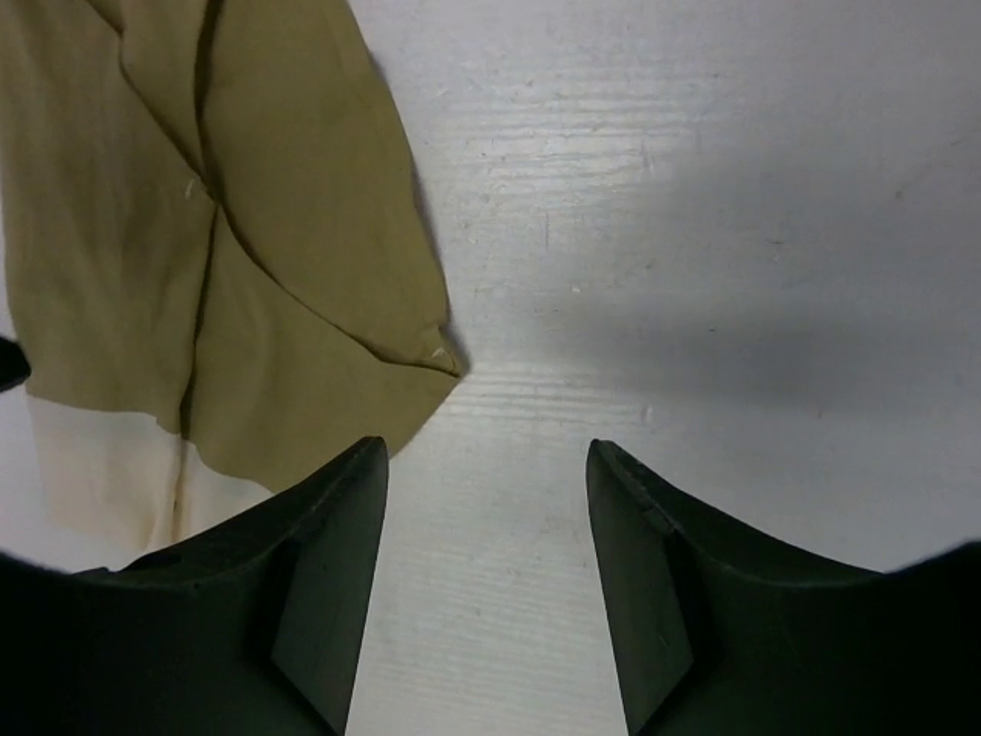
lateral move to align with the underwear near x=230, y=230 (inches) ... left by 4
gripper approach distance the underwear near x=230, y=230 (inches) ... 4
